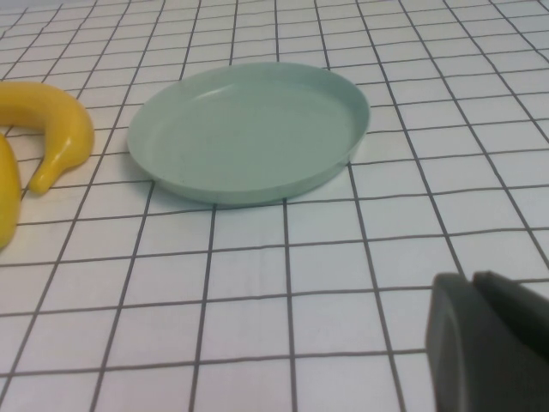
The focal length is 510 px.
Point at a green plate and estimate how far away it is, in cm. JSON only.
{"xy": [260, 132], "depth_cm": 41.3}
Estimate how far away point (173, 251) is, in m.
0.32
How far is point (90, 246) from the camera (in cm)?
32.9
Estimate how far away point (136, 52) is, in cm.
58.4
